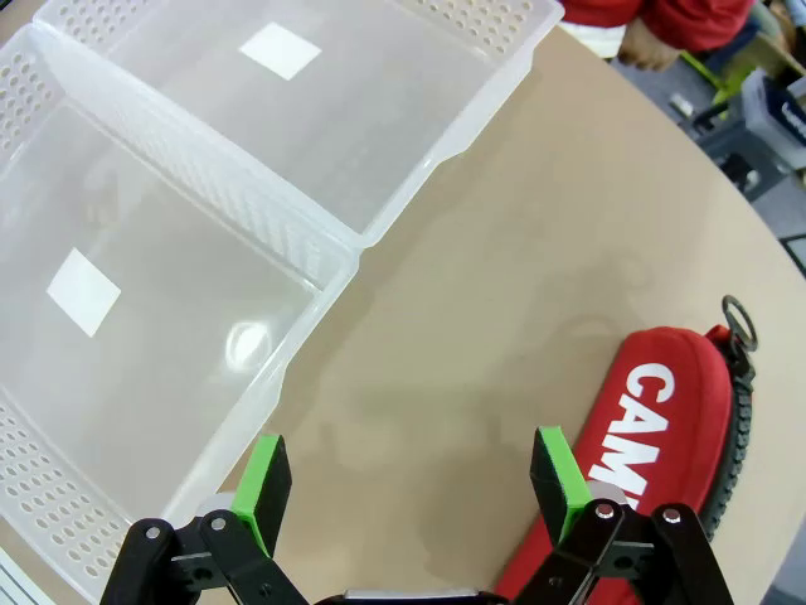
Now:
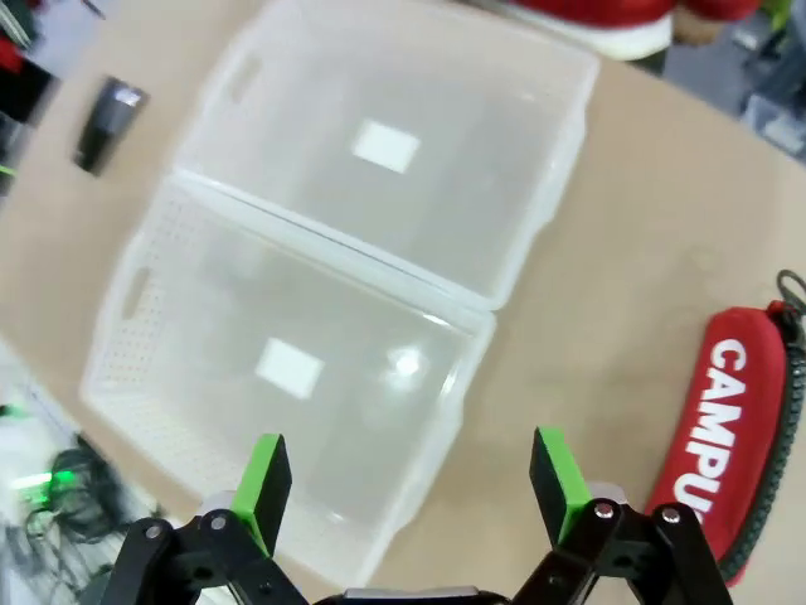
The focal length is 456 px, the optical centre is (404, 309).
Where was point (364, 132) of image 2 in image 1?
[259, 30]
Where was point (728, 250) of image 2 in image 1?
[657, 265]
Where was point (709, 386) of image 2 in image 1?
[619, 416]
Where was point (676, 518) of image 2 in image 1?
on the gripper
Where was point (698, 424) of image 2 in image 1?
[599, 461]
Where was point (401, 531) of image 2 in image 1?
hidden
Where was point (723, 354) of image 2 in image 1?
[641, 381]
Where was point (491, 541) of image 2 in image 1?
[308, 571]
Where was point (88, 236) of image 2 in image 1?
out of view
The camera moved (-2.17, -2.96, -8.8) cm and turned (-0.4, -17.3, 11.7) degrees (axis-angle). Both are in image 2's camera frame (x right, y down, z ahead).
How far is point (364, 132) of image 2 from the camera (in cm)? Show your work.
Match in image 1: (259, 30)
Lens distortion: too large to triangulate
Estimated depth ≈ 38.7 cm
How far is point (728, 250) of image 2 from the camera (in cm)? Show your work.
Match in image 1: (657, 265)
Lens distortion: too large to triangulate
Estimated depth ≈ 31.9 cm
